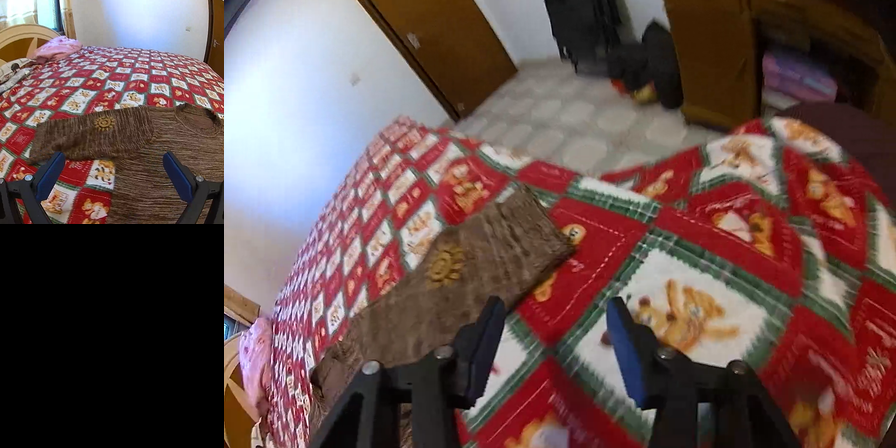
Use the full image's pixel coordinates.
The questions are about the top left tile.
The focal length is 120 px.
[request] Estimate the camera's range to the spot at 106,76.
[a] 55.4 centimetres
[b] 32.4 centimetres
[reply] [a] 55.4 centimetres
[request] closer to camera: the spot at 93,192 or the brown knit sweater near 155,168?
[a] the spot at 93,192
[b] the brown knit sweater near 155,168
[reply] [a] the spot at 93,192
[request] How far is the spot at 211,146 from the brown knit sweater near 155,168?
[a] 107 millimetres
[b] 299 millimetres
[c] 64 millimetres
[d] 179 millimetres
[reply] [d] 179 millimetres
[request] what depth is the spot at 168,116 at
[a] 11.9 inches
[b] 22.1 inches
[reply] [a] 11.9 inches
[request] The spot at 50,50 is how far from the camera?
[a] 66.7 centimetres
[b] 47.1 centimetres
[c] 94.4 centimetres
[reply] [c] 94.4 centimetres
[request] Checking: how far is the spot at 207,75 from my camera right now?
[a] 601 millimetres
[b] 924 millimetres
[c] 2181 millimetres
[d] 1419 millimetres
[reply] [a] 601 millimetres
